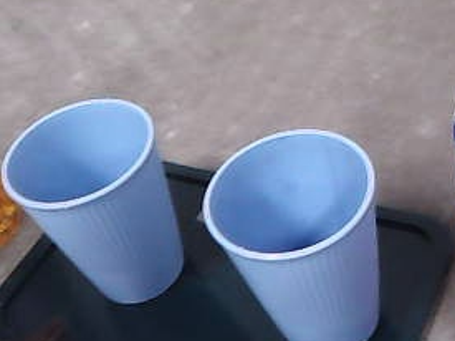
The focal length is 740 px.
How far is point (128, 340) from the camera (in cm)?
43.7
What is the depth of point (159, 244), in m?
0.431
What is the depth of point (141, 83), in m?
0.614
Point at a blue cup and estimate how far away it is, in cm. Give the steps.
Location: (85, 172)
Opposite edges: (44, 118), (181, 265)
Size in pixels = √((181 − 44)² + (265 − 118)²) = 201 px
Real size ≈ 11.8 cm
Distance = focal length × real size ÷ size in pixels = 740 × 11.8 ÷ 201 = 43.4 cm
